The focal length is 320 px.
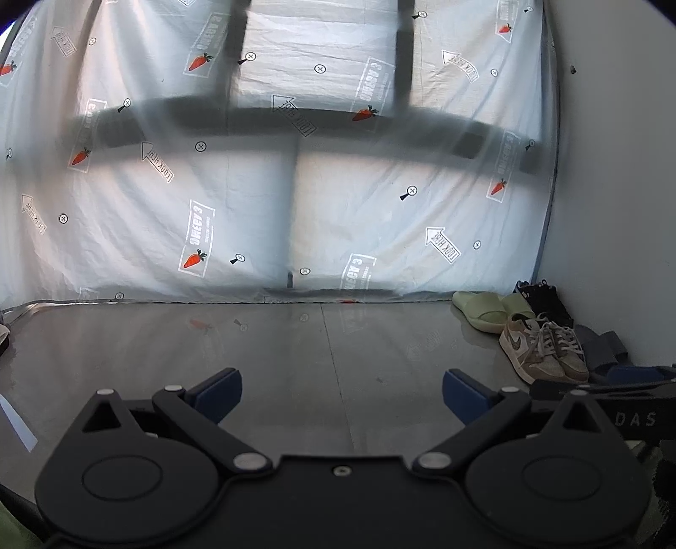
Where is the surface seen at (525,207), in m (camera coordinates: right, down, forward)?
(0.596, -0.283, 0.888)

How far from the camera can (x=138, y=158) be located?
2.175 feet

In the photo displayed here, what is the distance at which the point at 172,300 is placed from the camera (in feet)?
2.678

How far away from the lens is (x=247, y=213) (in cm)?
78.0

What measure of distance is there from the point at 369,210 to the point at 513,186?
47.4cm

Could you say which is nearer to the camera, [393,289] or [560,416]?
[560,416]

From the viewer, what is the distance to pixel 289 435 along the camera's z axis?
427 millimetres

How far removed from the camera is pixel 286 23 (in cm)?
59.6

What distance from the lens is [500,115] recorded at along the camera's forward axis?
757 mm

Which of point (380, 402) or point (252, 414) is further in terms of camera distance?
point (380, 402)

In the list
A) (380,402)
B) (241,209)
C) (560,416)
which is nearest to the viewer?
(560,416)

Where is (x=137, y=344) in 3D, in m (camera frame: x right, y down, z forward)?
(-0.452, 0.111, 0.584)

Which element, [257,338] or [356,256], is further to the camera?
[356,256]

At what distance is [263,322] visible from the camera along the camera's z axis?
73.7 cm

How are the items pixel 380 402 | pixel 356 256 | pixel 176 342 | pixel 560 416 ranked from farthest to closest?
1. pixel 356 256
2. pixel 176 342
3. pixel 380 402
4. pixel 560 416

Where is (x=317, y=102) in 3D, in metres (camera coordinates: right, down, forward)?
(-0.064, -0.485, 0.698)

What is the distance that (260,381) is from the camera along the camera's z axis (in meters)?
0.535

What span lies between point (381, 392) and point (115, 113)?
96.2cm

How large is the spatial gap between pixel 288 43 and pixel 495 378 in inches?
37.01

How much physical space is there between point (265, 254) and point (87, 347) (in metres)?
0.526

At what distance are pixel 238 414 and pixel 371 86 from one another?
0.807 metres

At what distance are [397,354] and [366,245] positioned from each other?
1.132 feet

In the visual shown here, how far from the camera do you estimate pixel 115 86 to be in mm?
558
